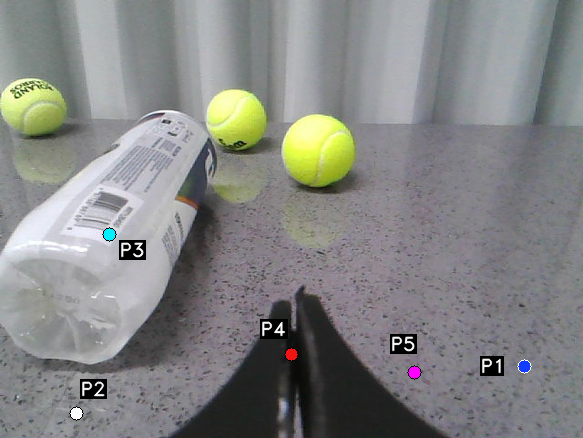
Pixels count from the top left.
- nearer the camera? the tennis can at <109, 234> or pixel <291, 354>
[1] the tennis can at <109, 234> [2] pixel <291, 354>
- [2]
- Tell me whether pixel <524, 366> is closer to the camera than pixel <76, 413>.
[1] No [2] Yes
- [1]
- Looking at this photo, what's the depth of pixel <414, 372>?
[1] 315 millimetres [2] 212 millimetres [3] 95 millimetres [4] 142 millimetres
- [2]
